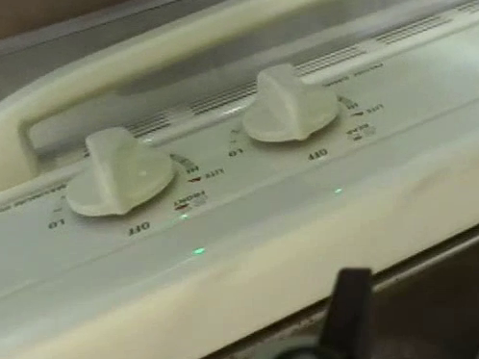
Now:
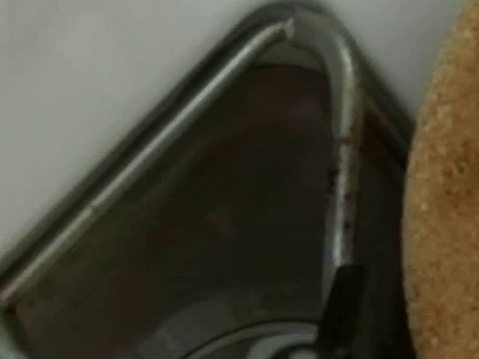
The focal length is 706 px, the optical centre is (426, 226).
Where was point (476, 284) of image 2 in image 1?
out of view
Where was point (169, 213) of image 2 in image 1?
[416, 291]
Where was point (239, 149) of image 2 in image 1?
[458, 274]
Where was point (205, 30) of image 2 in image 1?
[474, 219]
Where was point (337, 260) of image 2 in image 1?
out of view
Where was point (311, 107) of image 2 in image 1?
out of view
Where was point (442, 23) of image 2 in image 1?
out of view
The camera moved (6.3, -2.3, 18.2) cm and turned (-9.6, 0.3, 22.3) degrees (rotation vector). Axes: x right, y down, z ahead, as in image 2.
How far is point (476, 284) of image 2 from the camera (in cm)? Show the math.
Same point in image 1: out of view, so can't triangulate
Estimated depth ≈ 18.1 cm
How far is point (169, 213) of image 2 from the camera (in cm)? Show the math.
Same point in image 1: (416, 291)
Lens distortion: small
Without the rotation = (416, 291) rotated by (9.6, -0.3, -22.3) degrees = (415, 175)
Disparity in x = 415 - 169 = 246 px
Pixels from centre = 415 - 426 = -11 px
Depth = (focal length * move right - pixels from centre * move ahead) / disparity = (706 * 6.3 - (-11) * 18.2) / 246 = (4447.8 - (-200.2)) / 246 = 4648 / 246 = 18.9 cm
